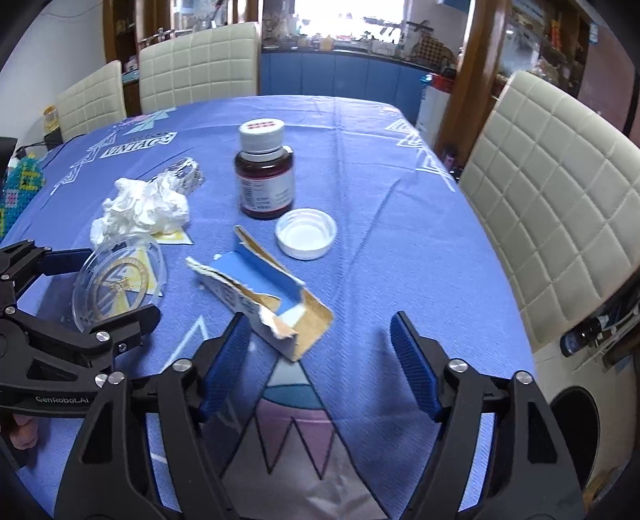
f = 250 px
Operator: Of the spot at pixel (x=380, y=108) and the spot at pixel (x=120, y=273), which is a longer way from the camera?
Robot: the spot at pixel (x=380, y=108)
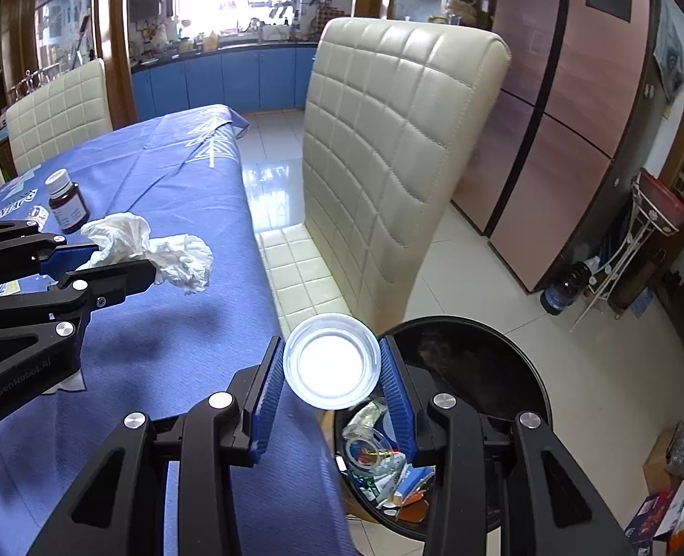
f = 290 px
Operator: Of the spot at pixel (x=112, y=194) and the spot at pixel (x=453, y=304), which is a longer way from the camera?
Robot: the spot at pixel (x=453, y=304)
